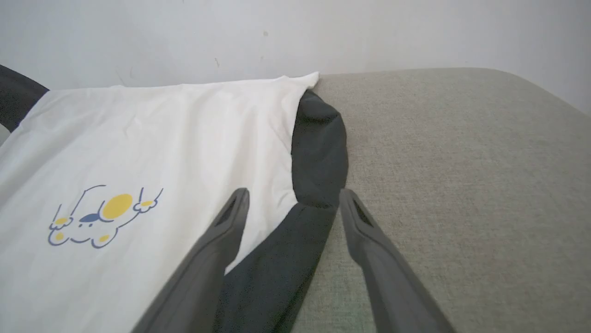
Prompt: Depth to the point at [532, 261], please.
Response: 127 millimeters

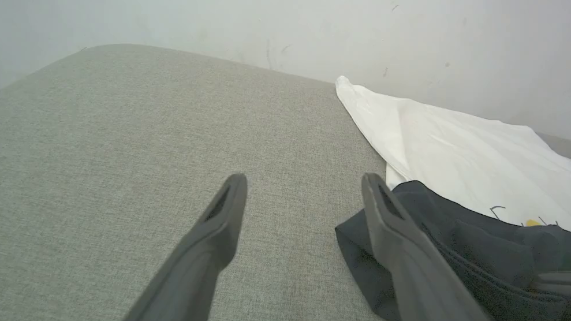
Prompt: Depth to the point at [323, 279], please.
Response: 208 millimeters

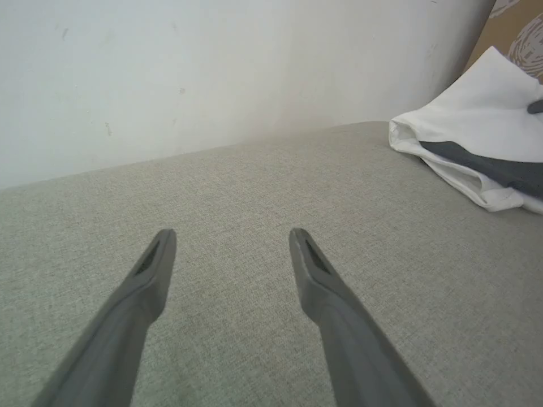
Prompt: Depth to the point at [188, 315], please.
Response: 152 millimeters

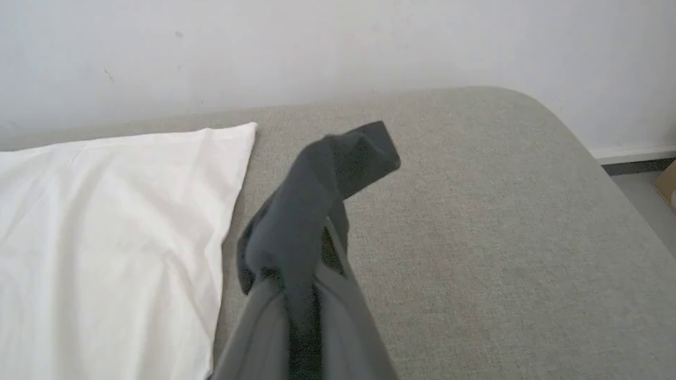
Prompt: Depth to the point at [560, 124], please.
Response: 410 millimeters

